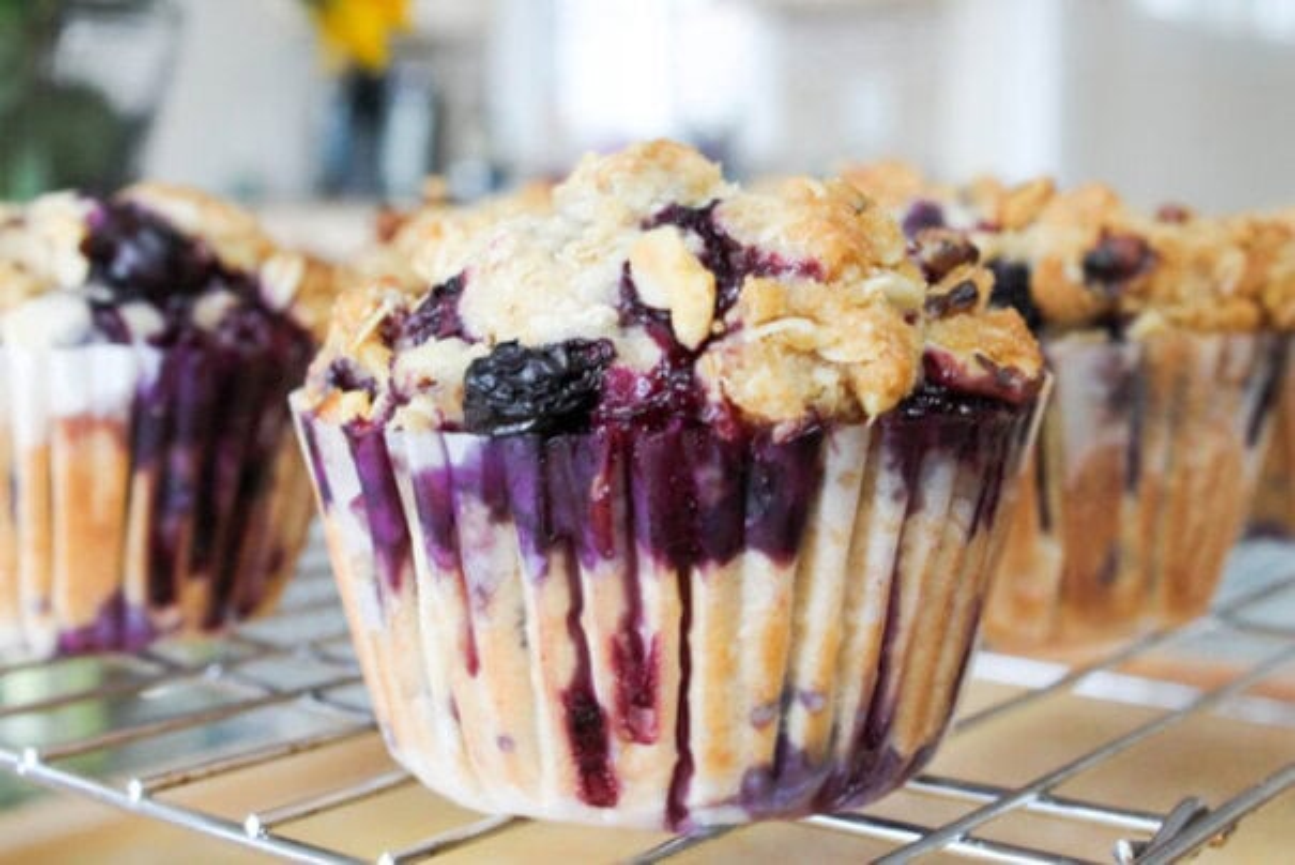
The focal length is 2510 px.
Side to side, the width of the blueberry muffin at pixel (666, 495) is about 66 mm.
